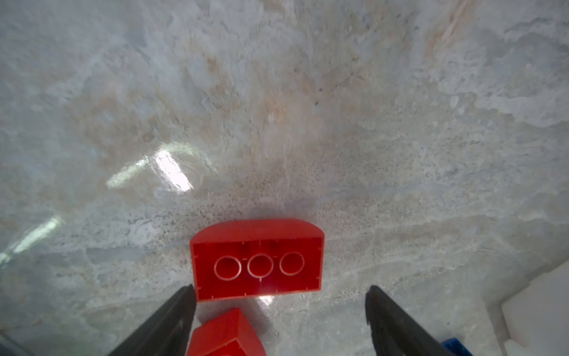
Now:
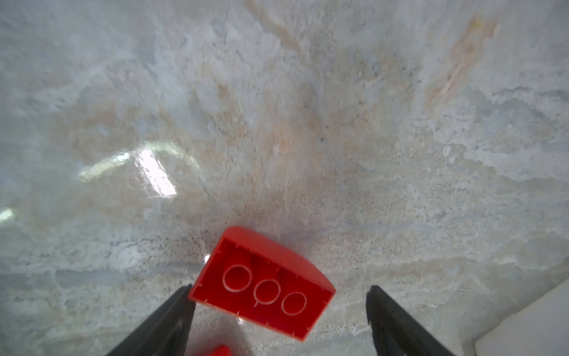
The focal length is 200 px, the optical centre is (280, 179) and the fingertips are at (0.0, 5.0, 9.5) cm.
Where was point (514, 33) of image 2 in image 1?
out of view
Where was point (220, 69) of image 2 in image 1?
[207, 43]
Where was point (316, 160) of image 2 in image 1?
[313, 125]
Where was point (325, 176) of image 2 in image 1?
[323, 141]
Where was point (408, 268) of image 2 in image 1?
[421, 230]
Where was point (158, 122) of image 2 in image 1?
[156, 103]
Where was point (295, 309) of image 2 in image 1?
[295, 268]
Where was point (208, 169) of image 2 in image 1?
[207, 144]
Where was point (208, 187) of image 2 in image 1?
[209, 161]
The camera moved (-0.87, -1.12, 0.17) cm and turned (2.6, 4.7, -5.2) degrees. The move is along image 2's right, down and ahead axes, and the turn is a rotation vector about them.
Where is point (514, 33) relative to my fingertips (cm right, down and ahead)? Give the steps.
Same point in image 1: out of view, so can't triangulate
Depth ≈ 11.4 cm
Right of the camera ≈ 13.3 cm
Down from the camera ≈ -7.8 cm
From the fingertips = (right, down, depth) − fingertips = (13.3, -7.8, 11.4) − (0.0, 5.0, 9.5) = (13.3, -12.8, 1.9) cm
Would the fingertips close on that exact spot? no
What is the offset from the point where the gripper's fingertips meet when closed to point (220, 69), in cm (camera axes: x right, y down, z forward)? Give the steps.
Same point in image 1: (207, 43)
Lens distortion: small
Corrected for the turn = (207, 43) rotated by (-2.6, -4.7, 5.2) degrees = (203, 45)
Disparity in y = 45 − 69 = -24 px
Pixels from centre = 45 − 179 = -134 px
Depth = (focal length × move down − pixels from centre × move ahead) / disparity = (200 × (-1.12) − (-134) × 0.17) / (-24) = (-224 − (-22.78)) / (-24) = -201.22 / (-24) = 8.4 cm
Right of the camera ≈ -2.5 cm
Down from the camera ≈ -4.3 cm
From the fingertips = (right, down, depth) − fingertips = (-2.5, -4.3, 8.4) − (0.0, 5.0, 9.5) = (-2.5, -9.3, -1.1) cm
Would the fingertips close on that exact spot? no
